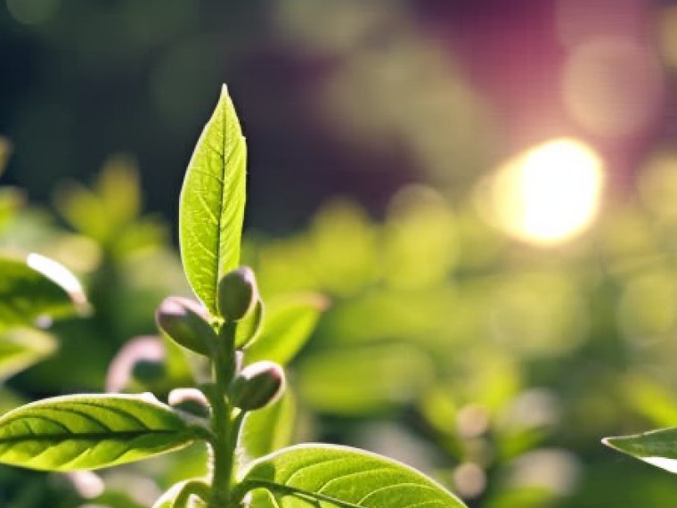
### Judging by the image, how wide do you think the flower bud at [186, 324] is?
It measures about 0.7cm.

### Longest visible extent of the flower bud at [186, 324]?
I'd put the flower bud at [186, 324] at 1.1cm.

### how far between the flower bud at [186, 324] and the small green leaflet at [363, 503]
Roughly 4.0cm.

